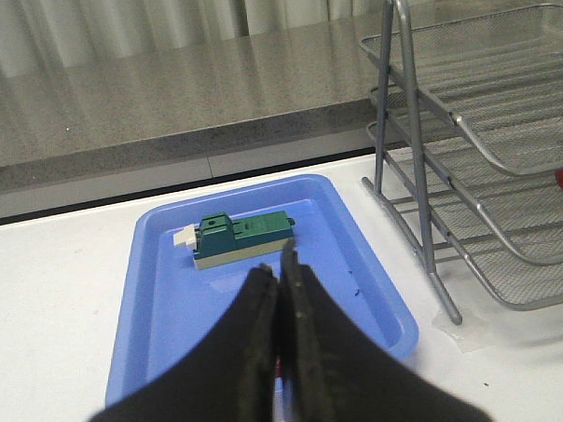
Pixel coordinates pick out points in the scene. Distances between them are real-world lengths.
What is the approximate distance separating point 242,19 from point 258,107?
1.823 feet

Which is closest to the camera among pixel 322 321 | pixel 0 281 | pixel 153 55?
pixel 322 321

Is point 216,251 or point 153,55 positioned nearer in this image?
point 216,251

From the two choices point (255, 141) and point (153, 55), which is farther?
point (153, 55)

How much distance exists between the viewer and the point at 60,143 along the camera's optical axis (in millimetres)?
686

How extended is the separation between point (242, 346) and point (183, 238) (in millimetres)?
461

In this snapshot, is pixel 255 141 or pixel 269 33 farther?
pixel 269 33

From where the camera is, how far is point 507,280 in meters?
0.405

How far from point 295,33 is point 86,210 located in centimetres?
67.1

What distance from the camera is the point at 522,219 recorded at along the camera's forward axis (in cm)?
50.5

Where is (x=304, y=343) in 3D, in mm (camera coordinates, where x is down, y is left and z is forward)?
(22, -4, 78)

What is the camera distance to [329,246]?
0.534 m

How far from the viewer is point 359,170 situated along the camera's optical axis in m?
0.680

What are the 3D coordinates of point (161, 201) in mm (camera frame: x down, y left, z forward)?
(-14, 179, 686)

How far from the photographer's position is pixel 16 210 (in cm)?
69.4

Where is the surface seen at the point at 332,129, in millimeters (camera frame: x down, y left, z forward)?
(-122, -76, 687)

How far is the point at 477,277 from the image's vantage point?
1.256ft

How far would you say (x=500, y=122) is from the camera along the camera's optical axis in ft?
1.427

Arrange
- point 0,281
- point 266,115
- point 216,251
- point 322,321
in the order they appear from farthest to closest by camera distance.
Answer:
point 266,115 > point 0,281 > point 216,251 > point 322,321

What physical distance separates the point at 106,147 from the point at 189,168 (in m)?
0.120

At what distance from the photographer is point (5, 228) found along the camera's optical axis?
0.686 m

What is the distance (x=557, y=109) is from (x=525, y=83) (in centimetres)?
6.3

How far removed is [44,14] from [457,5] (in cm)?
93.1
